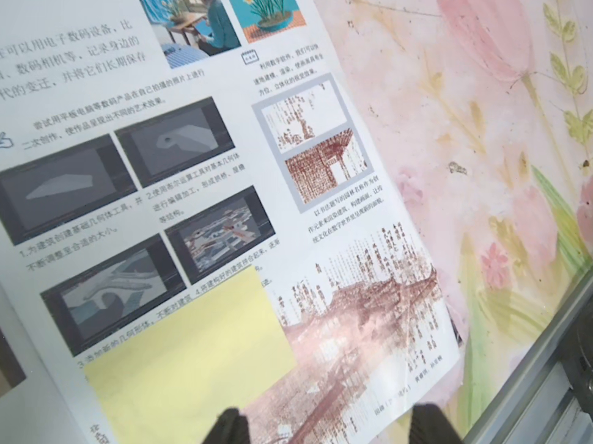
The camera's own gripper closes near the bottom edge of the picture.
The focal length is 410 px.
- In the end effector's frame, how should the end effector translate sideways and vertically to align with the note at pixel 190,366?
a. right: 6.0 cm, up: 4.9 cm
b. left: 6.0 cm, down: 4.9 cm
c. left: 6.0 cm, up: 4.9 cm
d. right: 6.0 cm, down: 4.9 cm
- b
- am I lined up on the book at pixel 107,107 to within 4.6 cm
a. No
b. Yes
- a
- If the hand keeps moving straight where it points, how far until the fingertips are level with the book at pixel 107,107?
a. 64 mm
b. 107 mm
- b
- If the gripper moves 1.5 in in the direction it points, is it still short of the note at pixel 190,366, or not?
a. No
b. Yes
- b
